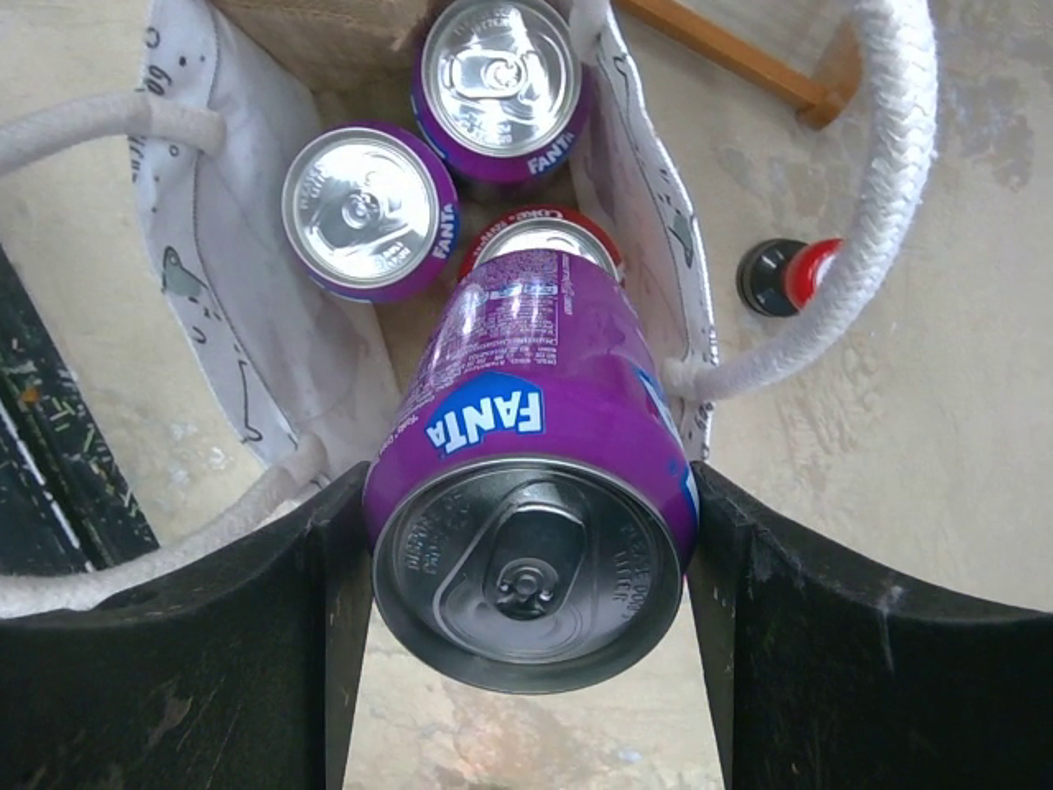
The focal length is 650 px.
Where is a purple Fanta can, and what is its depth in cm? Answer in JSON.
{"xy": [532, 494], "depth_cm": 10.9}
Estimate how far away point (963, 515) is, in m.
0.385
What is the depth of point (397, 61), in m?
0.238
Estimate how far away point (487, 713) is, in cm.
39.5
